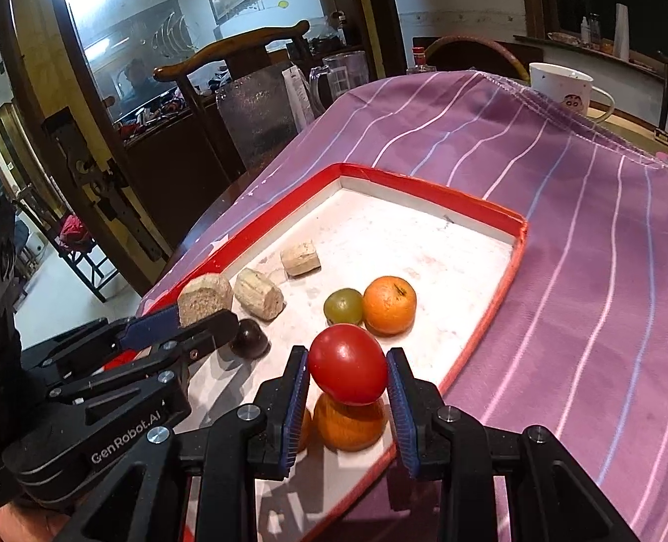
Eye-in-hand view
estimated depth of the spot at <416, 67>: 20.6 inches
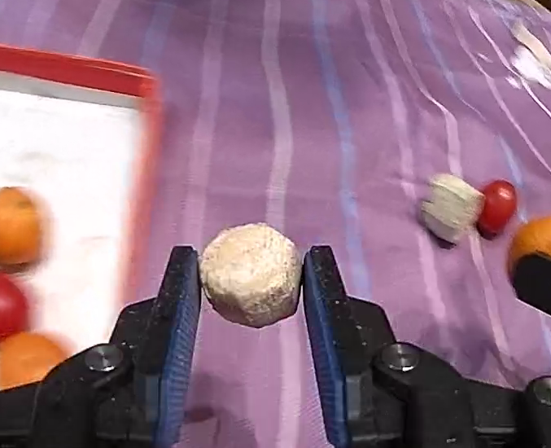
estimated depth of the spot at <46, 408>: 2.8 inches
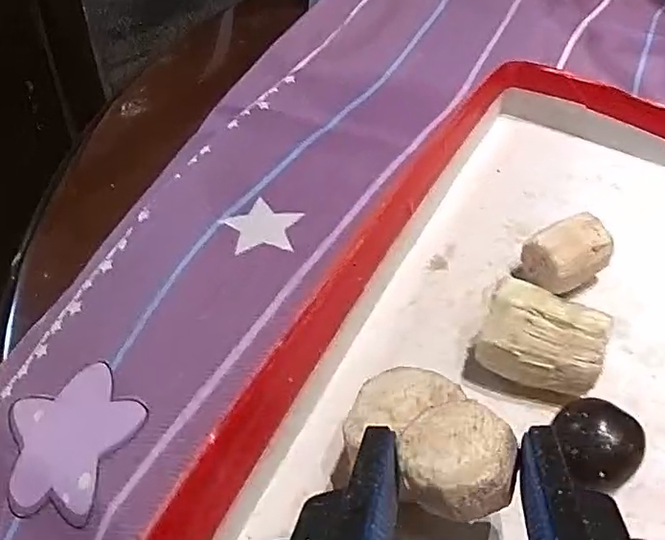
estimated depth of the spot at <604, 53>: 12.1 inches
